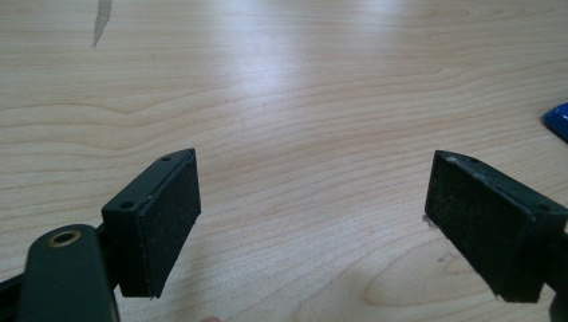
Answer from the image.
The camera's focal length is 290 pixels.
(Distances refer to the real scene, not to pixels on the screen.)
the point at (429, 264) to the point at (269, 47) dist: 6.6in
distance the point at (39, 42) to the point at (95, 243): 7.4in
the point at (286, 294) distance from viewpoint: 4.2in
depth of the point at (95, 243): 2.2in
relative depth the point at (39, 42) wrt the point at (429, 264): 2.2in
more remote of the point at (269, 47) and the point at (425, 305): the point at (269, 47)
